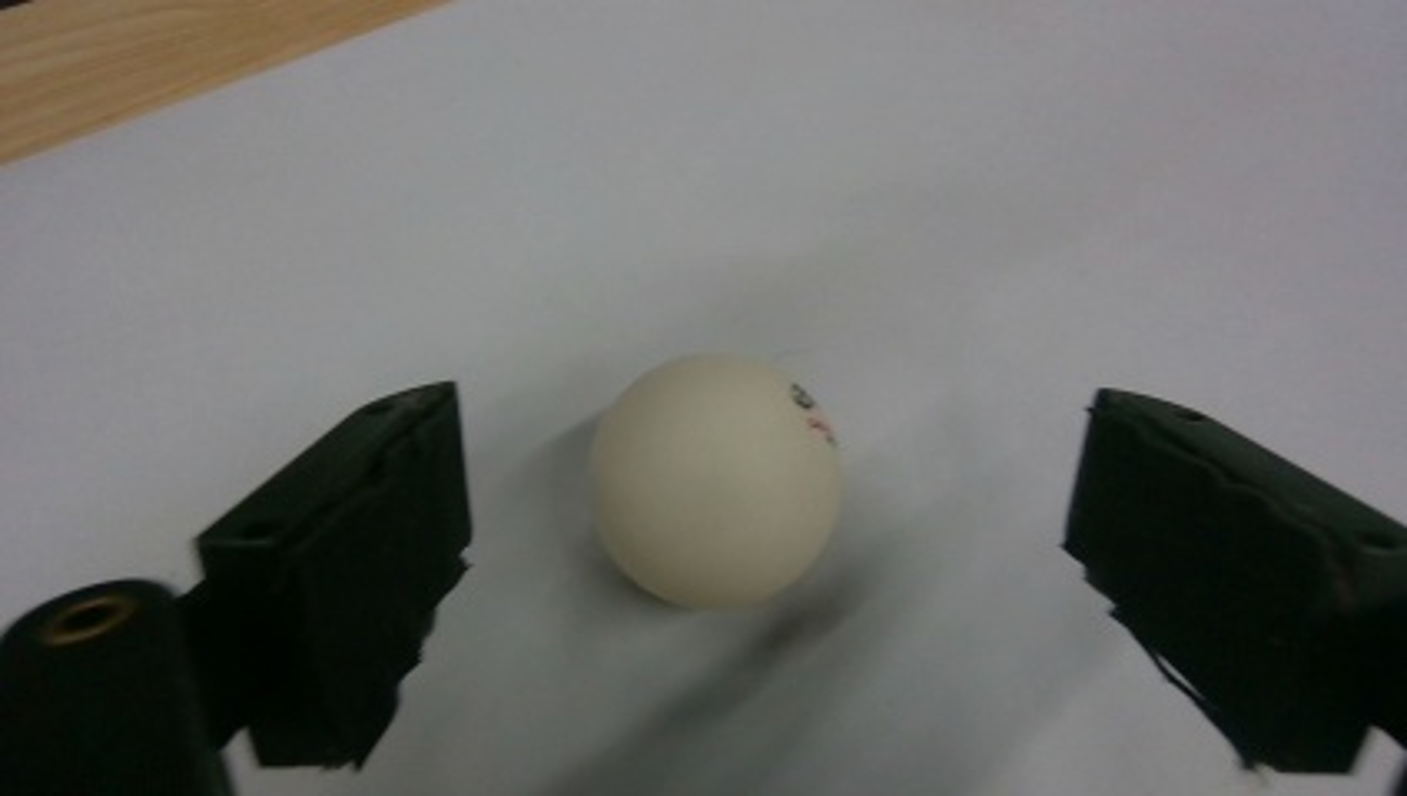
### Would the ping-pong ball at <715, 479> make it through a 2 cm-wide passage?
no

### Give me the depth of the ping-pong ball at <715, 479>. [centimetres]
9.6 cm

